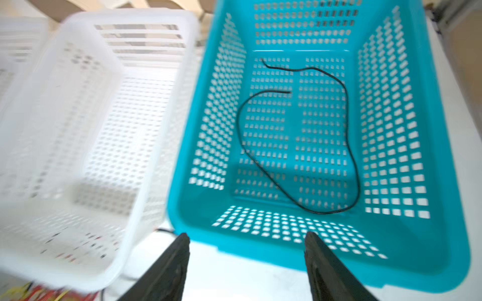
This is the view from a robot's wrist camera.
Q: How far left or right, up or down, and forward or back must the fingertips move to reach the teal basket at pixel (440, 156)?
A. left by 176 millimeters, up by 12 millimeters, forward by 68 millimeters B. right by 176 millimeters, up by 12 millimeters, forward by 68 millimeters
A: B
